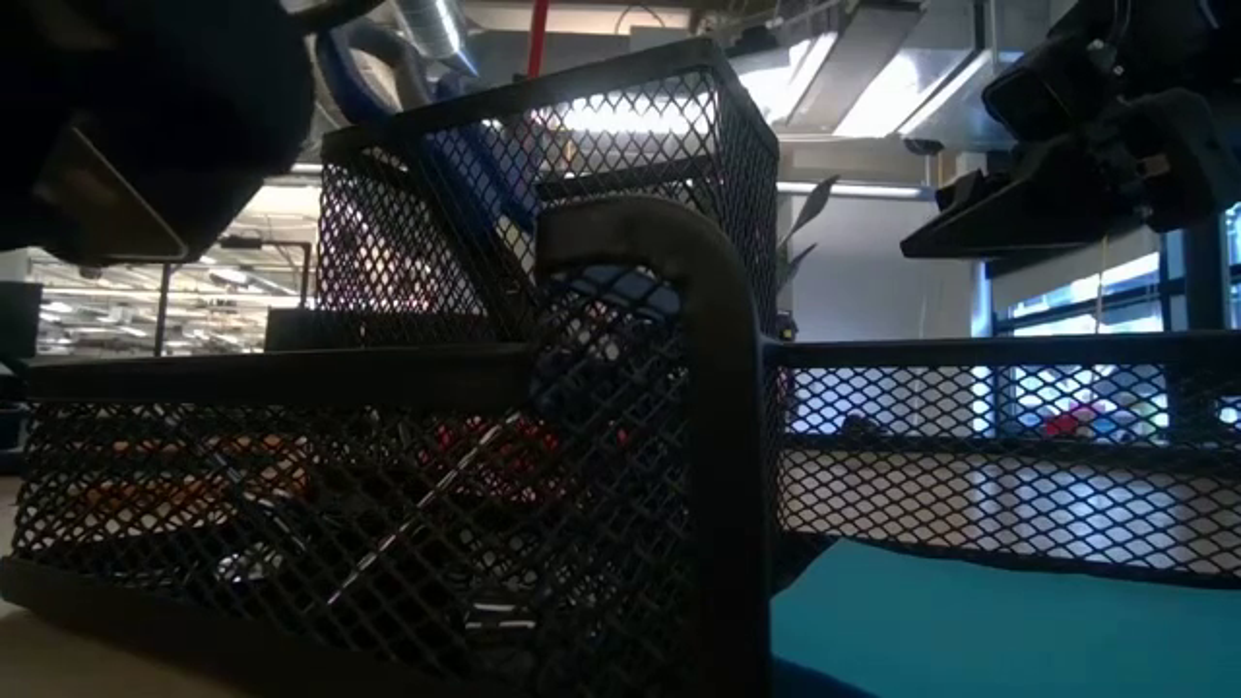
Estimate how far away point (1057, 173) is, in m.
0.336
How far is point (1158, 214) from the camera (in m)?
0.317
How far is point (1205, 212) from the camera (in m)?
0.288
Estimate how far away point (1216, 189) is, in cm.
28.6
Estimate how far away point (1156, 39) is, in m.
0.365
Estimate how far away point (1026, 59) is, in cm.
36.2
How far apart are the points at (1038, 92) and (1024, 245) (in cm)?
9.4
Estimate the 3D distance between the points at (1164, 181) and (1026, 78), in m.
0.107
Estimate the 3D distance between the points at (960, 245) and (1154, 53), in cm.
16.6
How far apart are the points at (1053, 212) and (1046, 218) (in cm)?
0.5
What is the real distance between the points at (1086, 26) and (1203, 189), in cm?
16.5
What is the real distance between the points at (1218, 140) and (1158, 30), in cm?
7.2
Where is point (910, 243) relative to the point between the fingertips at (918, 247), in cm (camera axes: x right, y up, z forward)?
0.3, 0.5, 1.7
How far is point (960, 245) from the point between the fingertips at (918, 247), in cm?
2.6
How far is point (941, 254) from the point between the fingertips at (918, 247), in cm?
3.1
